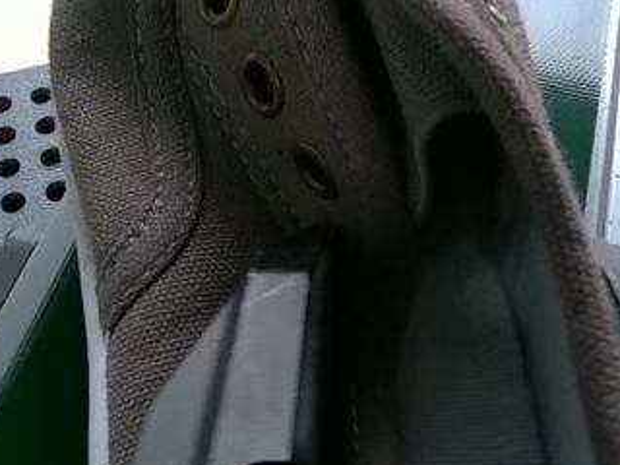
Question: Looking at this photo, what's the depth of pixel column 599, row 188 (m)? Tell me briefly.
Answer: Around 0.129 m.

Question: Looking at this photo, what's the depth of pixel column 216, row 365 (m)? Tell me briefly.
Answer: Around 0.074 m.

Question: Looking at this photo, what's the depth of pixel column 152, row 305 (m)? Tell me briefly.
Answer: Around 0.097 m.

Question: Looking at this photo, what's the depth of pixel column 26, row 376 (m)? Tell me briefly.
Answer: Around 0.115 m.

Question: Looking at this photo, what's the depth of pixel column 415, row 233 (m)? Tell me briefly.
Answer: Around 0.089 m.

